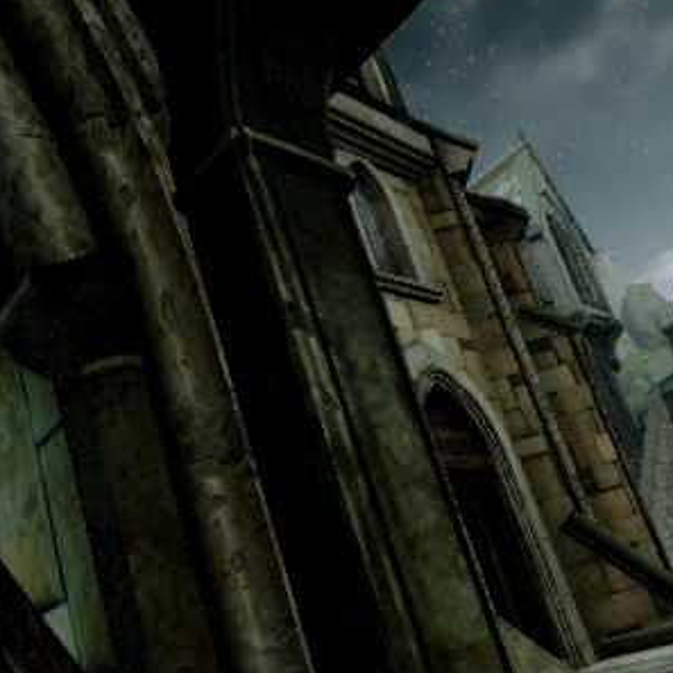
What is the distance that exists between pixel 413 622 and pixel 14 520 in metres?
1.39

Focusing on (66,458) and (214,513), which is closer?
(214,513)

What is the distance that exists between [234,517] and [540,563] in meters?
8.46

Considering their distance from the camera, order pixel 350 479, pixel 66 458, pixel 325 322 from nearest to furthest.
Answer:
1. pixel 350 479
2. pixel 325 322
3. pixel 66 458

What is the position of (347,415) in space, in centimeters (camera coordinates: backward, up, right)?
(-117, -13, 2)

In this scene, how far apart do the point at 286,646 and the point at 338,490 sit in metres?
0.28

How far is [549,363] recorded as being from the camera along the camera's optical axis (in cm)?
1254

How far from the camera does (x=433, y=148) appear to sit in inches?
469

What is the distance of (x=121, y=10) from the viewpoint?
1576mm

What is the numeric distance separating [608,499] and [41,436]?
1118cm

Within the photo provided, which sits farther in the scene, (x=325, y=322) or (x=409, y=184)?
(x=409, y=184)

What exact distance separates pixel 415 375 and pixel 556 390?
172 inches

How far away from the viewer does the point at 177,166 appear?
1483 millimetres

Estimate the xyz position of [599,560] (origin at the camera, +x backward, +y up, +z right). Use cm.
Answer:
(-928, -292, 341)

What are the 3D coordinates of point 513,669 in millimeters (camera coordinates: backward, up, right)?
(-1157, -558, 299)

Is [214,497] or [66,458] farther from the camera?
[66,458]

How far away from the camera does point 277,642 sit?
112 centimetres

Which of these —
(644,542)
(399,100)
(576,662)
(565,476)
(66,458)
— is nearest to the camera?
(66,458)

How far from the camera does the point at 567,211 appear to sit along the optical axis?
37.2 m

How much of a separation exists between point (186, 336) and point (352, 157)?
949 centimetres

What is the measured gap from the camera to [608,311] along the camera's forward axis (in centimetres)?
3514

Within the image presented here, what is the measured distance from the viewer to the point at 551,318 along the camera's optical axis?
12786 mm

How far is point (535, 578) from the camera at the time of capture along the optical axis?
8.67m
